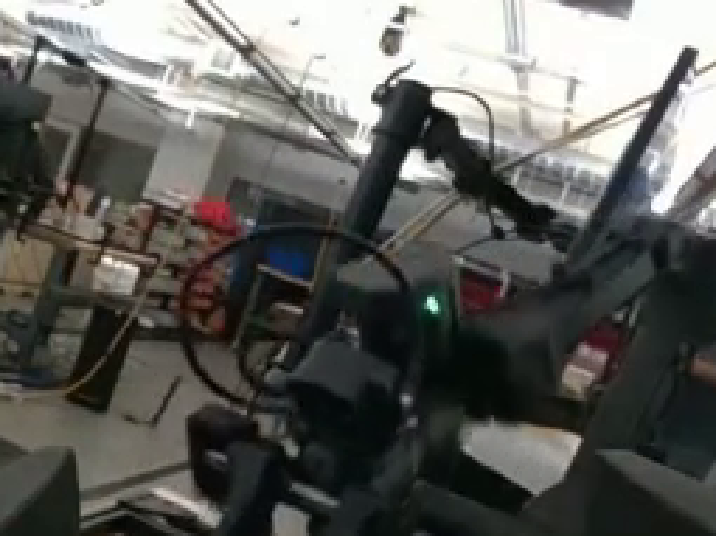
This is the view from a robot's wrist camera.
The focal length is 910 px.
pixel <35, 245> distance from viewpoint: 3.5 m.
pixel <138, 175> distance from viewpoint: 4.5 m.
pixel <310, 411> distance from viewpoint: 0.4 m.
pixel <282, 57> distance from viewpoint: 4.6 m.
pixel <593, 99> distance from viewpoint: 4.5 m.
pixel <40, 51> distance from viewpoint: 4.5 m.
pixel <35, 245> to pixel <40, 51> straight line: 1.4 m.
